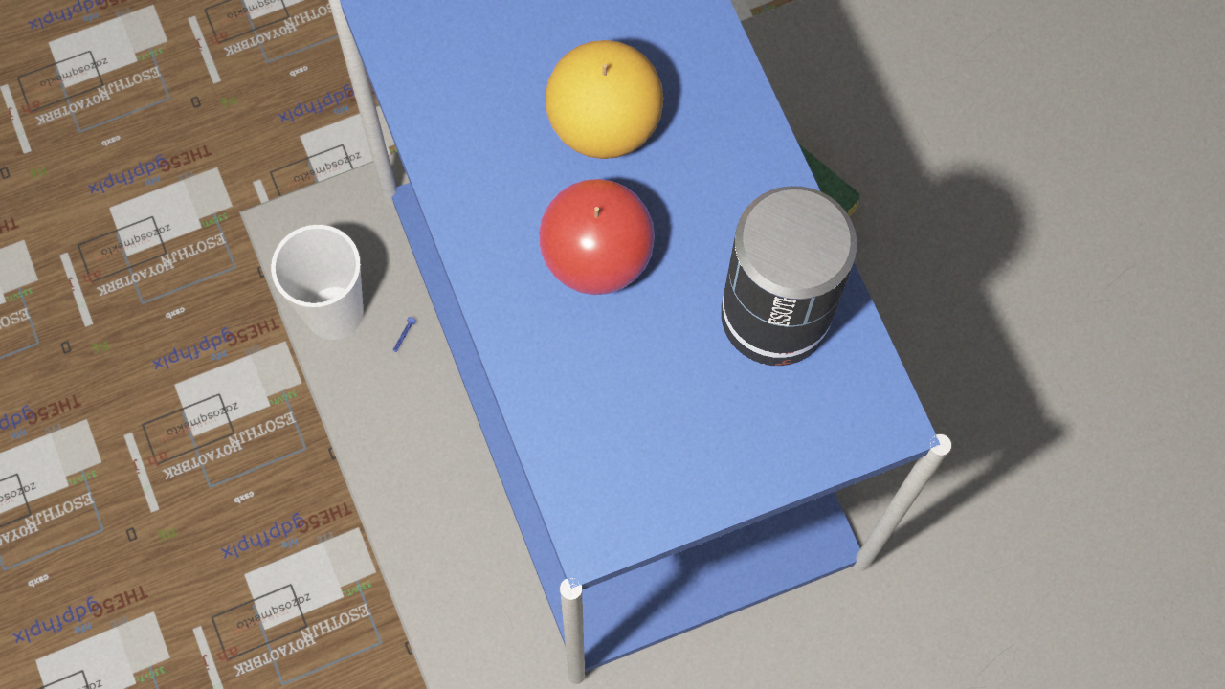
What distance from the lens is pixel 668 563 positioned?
1.338 metres

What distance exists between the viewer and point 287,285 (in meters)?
1.354

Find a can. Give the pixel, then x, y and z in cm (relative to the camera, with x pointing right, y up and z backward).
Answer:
(787, 274), at (9.3, 3.8, -94.9)

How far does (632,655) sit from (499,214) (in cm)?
40.4

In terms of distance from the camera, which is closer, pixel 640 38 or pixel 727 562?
pixel 640 38

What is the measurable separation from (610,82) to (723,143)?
0.098 m

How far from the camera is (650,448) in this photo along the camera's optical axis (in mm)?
1043

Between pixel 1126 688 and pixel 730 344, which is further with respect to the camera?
pixel 1126 688

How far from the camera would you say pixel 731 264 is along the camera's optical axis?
984mm

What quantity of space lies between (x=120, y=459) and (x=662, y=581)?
107.9cm

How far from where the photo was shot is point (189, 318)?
2.258m

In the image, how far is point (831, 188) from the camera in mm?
1426

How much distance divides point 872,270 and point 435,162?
46.5cm

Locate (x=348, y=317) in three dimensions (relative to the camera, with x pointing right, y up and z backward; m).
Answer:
(-0.203, 0.021, -1.369)

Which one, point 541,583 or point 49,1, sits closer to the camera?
point 541,583

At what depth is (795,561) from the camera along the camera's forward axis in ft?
4.394

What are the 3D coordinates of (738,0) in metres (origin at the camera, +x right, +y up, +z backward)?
(0.171, 0.469, -2.416)

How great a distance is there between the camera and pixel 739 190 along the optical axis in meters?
1.098
